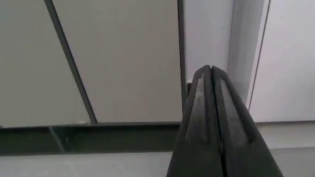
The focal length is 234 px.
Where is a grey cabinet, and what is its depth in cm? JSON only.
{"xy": [118, 38], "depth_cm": 47.1}
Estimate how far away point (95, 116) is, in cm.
58.3
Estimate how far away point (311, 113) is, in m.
0.61
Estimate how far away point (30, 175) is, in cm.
62.8
